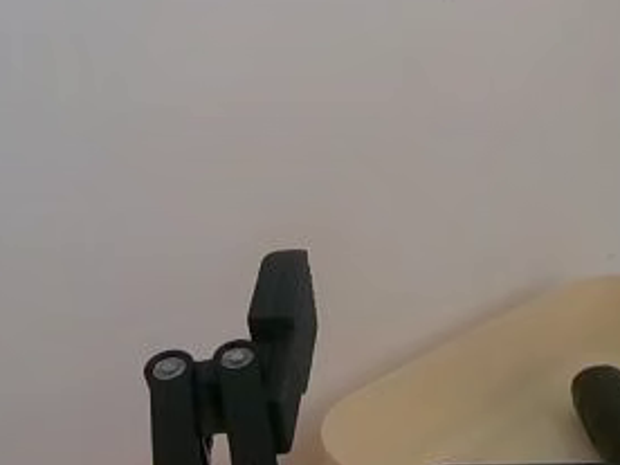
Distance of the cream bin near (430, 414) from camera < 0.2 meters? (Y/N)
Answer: N
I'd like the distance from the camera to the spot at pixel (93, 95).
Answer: roughly 0.377 meters
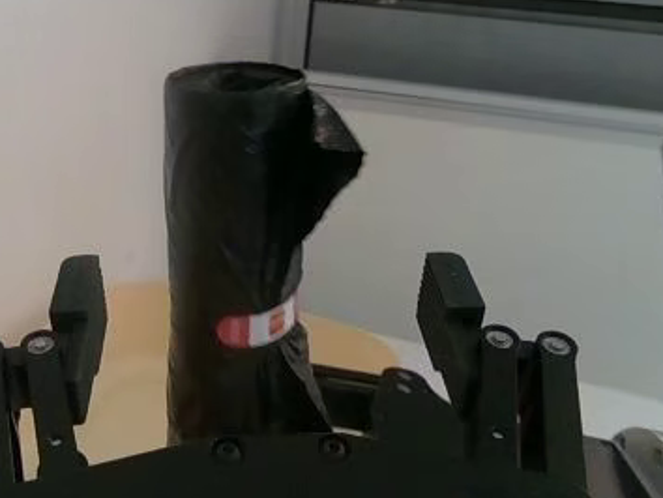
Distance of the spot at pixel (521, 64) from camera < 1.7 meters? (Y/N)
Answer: Y
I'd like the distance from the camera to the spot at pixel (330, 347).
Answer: roughly 0.626 meters
